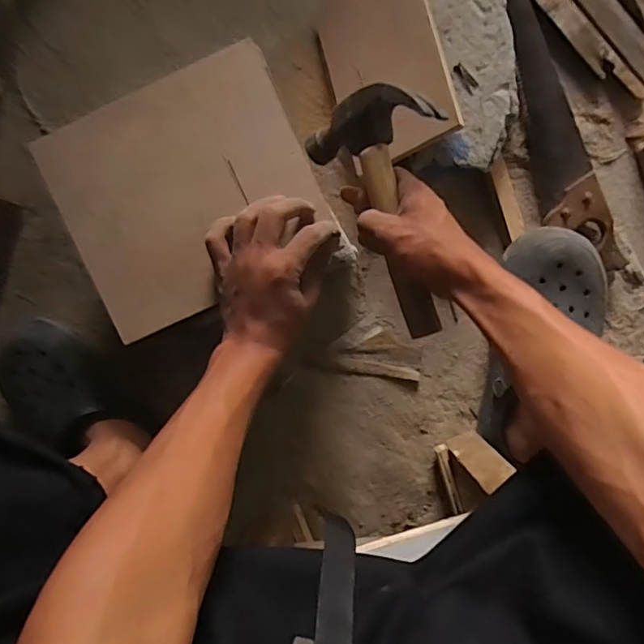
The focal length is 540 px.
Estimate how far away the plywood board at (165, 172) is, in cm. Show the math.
Edge pixels: (74, 243), (297, 137)
Real span ≈ 22.3 cm
Apparent span = √((297 − 74)² + (243 − 137)²) = 247 px
Depth = focal length × real span ÷ apparent span = 540 × 22.3 ÷ 247 = 48.8 cm
